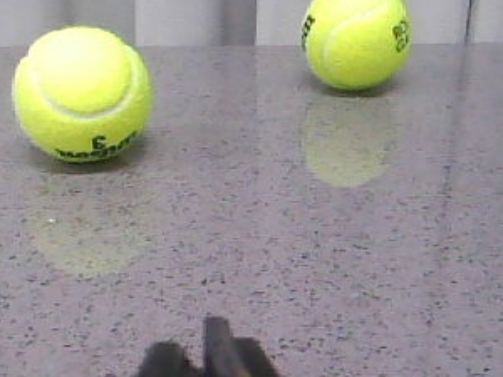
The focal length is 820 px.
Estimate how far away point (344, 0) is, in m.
0.492
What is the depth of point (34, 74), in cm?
38.9
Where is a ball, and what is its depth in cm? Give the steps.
Location: (81, 86)
Opposite edges: (12, 94), (151, 94)
Size in the image = 151 - 12 = 139 px
Real size ≈ 6.7 cm
Distance from the camera = focal length · real size / size in the image = 820 · 6.7 / 139 = 39.5 cm
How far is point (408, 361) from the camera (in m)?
0.260
